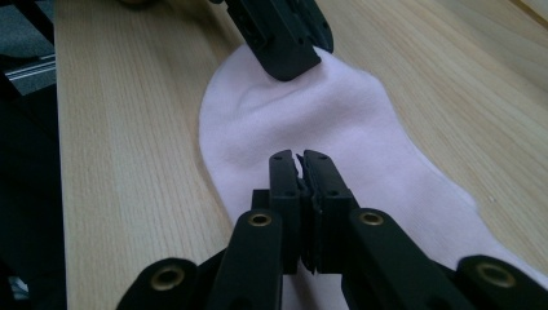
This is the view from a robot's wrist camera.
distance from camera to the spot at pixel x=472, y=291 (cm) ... 5
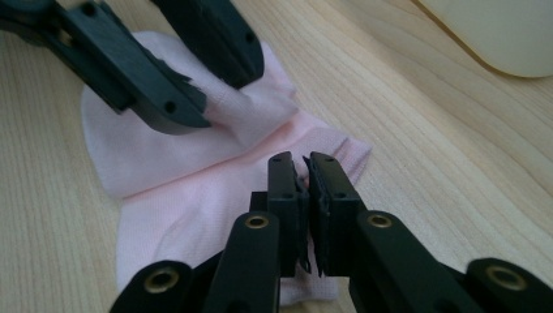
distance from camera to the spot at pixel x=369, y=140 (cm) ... 13
